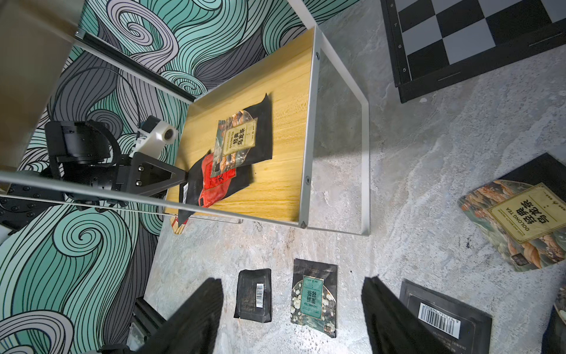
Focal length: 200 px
**In the end effector's frame, what displacement reaches the chessboard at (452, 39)? Give it in centimetres.**
Move the gripper 19.5 cm to the right, 11.6 cm up and 21.9 cm forward.

